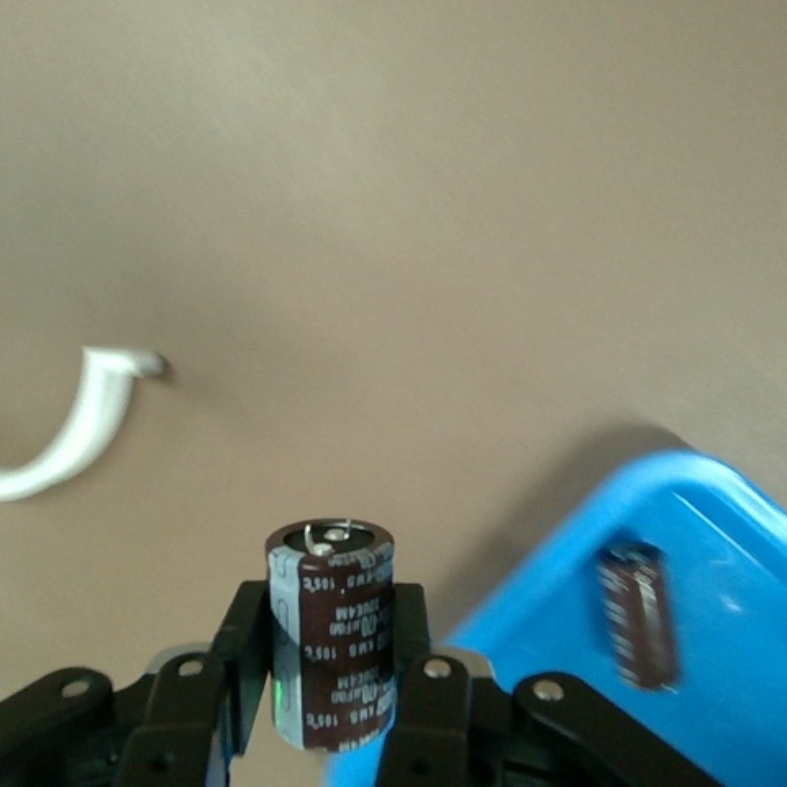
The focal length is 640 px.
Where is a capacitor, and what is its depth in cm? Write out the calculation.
Location: (333, 632)
Edge pixels: (330, 518), (332, 751)
Apparent size = √((332 − 330)² + (751 − 518)²) = 233 px
True size ≈ 5.4 cm
Distance from the camera = focal length × true size ÷ apparent size = 640 × 5.4 ÷ 233 = 14.8 cm
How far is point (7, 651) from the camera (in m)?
0.38
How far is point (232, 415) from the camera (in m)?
0.34
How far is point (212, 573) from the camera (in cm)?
35.0
